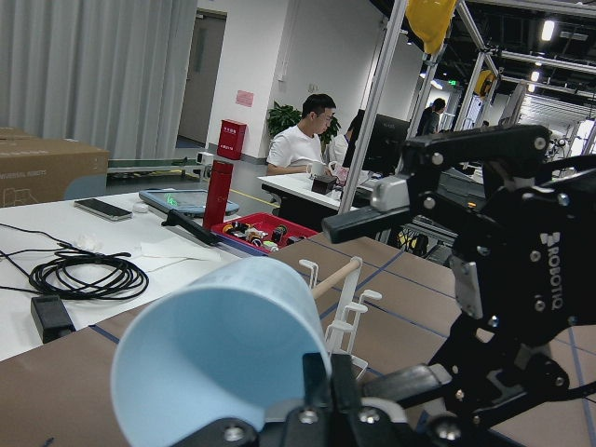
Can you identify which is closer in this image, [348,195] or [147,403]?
[147,403]

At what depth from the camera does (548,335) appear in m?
0.213

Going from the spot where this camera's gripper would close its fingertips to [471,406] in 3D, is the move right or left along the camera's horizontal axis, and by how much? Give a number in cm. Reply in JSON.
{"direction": "right", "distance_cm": 7.4}

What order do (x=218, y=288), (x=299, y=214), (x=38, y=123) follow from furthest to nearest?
(x=38, y=123) → (x=299, y=214) → (x=218, y=288)

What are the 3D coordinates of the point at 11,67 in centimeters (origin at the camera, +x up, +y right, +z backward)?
(115.8, -211.7, -315.1)

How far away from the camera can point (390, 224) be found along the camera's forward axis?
18.9 centimetres

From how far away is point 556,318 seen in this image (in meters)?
0.212

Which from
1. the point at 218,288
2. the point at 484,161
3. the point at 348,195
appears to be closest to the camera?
the point at 218,288

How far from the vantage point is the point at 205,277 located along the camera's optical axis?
0.583ft

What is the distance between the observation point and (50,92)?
3.449m

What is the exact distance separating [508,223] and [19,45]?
3871mm

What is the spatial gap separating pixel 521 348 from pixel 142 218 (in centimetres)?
126.0

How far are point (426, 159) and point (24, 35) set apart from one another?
3.869 metres

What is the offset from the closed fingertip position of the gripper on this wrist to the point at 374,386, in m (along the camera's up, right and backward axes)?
(-0.027, 0.026, -0.065)

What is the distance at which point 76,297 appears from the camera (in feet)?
2.737

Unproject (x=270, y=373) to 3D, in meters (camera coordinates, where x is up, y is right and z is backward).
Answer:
(-0.072, -0.014, -0.210)

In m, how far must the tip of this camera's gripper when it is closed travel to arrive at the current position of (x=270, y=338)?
0.071

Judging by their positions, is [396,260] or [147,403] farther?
[396,260]

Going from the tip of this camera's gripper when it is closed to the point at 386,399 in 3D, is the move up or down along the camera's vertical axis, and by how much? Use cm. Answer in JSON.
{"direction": "down", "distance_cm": 2.9}

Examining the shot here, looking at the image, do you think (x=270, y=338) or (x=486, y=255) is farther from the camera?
(x=270, y=338)

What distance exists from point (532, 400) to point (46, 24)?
3.985m

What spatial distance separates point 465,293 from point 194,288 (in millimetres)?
131

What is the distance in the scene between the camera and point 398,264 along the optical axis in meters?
1.246

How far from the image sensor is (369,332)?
2.719ft

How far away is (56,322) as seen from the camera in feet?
2.333

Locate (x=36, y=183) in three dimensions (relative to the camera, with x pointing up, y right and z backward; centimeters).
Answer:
(26.0, -165.1, -270.2)

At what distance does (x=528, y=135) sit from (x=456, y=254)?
6.2 centimetres
